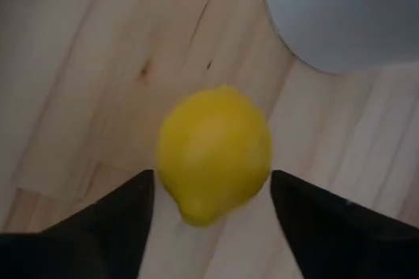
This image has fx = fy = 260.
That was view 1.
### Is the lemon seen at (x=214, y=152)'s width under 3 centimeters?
no

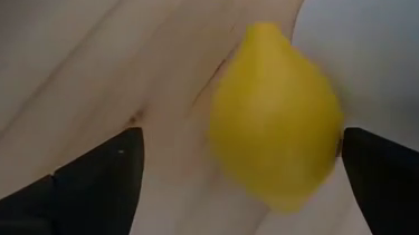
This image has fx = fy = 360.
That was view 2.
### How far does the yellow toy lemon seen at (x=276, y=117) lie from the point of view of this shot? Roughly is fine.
11 centimeters

